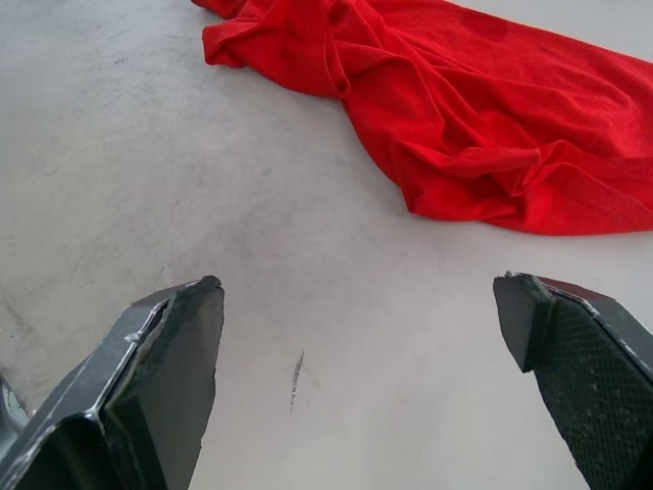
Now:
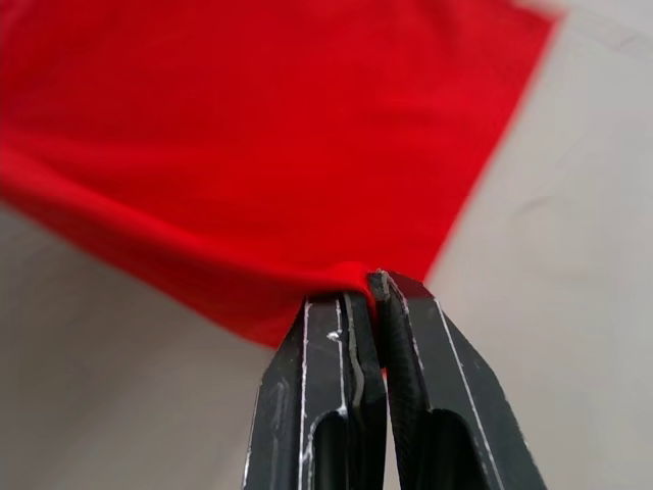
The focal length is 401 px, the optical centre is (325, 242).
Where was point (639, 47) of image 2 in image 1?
out of view
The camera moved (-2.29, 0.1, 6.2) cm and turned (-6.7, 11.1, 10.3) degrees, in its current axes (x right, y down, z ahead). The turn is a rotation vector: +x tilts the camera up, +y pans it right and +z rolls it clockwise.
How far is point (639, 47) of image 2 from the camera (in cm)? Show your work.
In image 1: out of view, so can't triangulate
Depth by eye ≈ 23.1 cm
